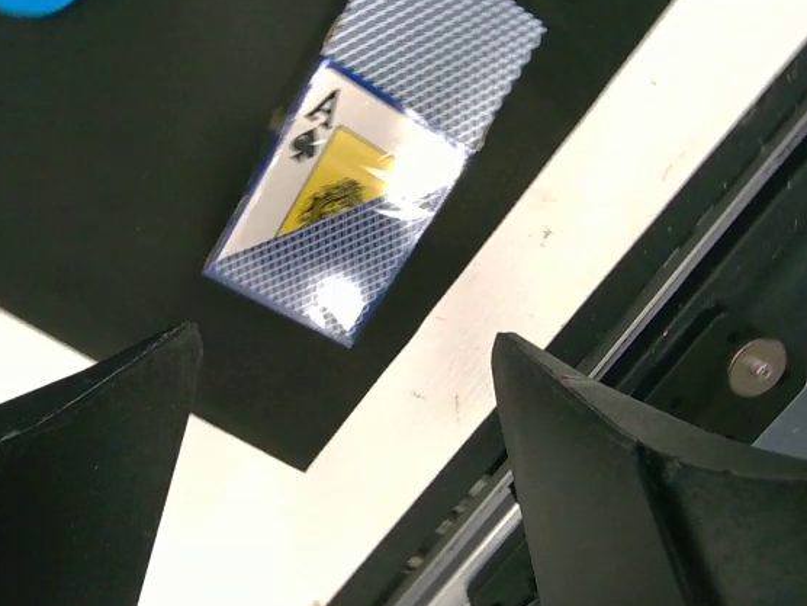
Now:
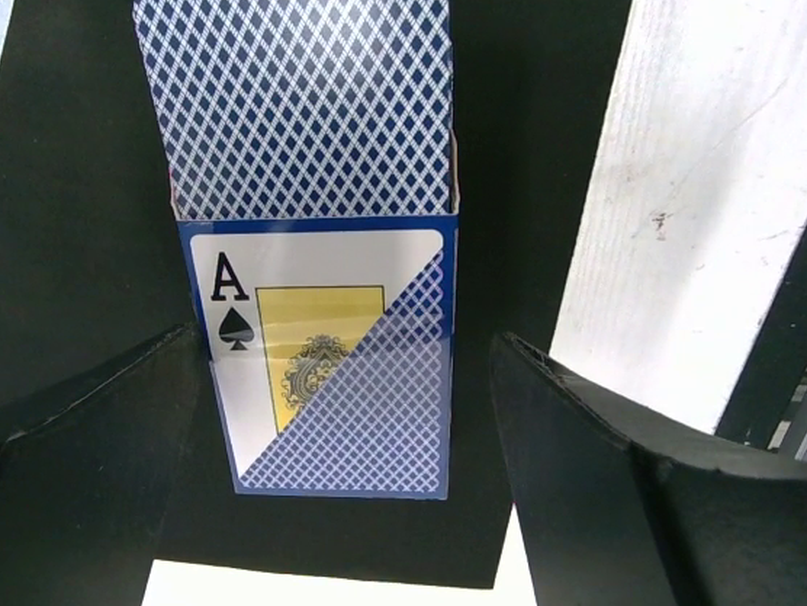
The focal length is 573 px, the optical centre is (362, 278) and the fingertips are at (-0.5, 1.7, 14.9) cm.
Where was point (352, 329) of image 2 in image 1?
[374, 187]
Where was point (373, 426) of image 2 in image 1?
[334, 268]
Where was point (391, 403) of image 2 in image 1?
[356, 256]
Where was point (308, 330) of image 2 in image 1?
[347, 173]
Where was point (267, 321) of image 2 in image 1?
[328, 152]
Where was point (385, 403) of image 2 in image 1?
[353, 254]
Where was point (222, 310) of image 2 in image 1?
[307, 126]
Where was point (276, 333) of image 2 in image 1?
[327, 163]
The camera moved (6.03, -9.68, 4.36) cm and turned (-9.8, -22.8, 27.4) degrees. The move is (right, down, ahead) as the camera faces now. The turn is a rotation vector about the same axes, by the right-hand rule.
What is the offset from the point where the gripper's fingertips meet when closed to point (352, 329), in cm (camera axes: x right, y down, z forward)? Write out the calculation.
Same point in image 1: (374, 187)
Lens distortion: small
With the camera's turn undone = (374, 187) rotated by (9.8, 22.8, -27.4) degrees = (537, 21)
Disparity in y = 21 - 329 = -308 px
Pixels from centre = 21 - 278 = -257 px
Depth = (focal length * move down - pixels from centre * move ahead) / disparity = (573 * (-9.68) - (-257) * 4.36) / (-308) = (-5546.64 - (-1120.52)) / (-308) = -4426.12 / (-308) = 14.4 cm
Right of the camera = (x - centre x) * depth / focal length = (352 - 362) * 14.4 / 573 = -0.3 cm
Down from the camera = (y - centre y) * depth / focal length = (329 - 278) * 14.4 / 573 = 1.3 cm
From the fingertips = (right, down, depth) - fingertips = (-0.3, 1.3, 14.4) - (-0.5, 1.7, 14.9) = (0.2, -0.4, -0.5) cm
Between the fingers? yes
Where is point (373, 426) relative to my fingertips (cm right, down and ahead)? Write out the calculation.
Same point in image 1: (334, 268)
Lens distortion: small
With the camera's turn undone = (334, 268) rotated by (9.8, 22.8, -27.4) degrees = (537, 126)
Disparity in y = 126 - 426 = -300 px
Pixels from centre = 126 - 278 = -152 px
Depth = (focal length * move down - pixels from centre * move ahead) / disparity = (573 * (-9.68) - (-152) * 4.36) / (-300) = (-5546.64 - (-662.72)) / (-300) = -4883.92 / (-300) = 16.3 cm
Right of the camera = (x - centre x) * depth / focal length = (373 - 362) * 16.3 / 573 = 0.3 cm
Down from the camera = (y - centre y) * depth / focal length = (426 - 278) * 16.3 / 573 = 4.2 cm
From the fingertips = (right, down, depth) - fingertips = (0.3, 4.2, 16.3) - (-0.5, 1.7, 14.9) = (0.8, 2.5, 1.4) cm
Between the fingers? no
